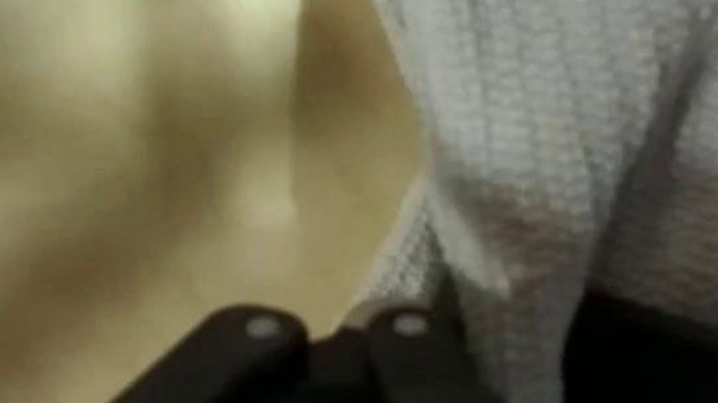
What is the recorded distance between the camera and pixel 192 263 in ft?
0.603

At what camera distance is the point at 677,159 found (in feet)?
0.490

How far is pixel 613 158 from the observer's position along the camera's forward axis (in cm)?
13.8

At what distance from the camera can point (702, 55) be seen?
0.147 m

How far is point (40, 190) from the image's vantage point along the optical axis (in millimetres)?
181

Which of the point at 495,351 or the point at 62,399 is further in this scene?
the point at 62,399

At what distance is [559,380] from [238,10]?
0.087 meters

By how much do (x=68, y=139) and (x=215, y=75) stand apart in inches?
1.18

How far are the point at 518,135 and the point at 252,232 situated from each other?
0.065 metres

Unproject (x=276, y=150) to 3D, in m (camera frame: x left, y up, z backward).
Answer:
(0.015, 0.010, -0.181)

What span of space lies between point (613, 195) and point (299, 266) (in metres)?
0.066

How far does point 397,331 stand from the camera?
12.6 cm

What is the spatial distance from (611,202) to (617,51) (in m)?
0.021

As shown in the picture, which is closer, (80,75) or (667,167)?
(667,167)

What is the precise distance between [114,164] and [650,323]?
9.9 cm

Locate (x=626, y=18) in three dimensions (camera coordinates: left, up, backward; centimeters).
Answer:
(-3.8, 2.6, -14.0)

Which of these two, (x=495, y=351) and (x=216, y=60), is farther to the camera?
(x=216, y=60)

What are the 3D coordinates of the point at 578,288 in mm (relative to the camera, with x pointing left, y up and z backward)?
(-31, -12, -139)

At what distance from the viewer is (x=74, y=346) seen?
0.609 ft

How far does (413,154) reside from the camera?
0.182m

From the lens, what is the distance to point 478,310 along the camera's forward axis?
0.135 meters
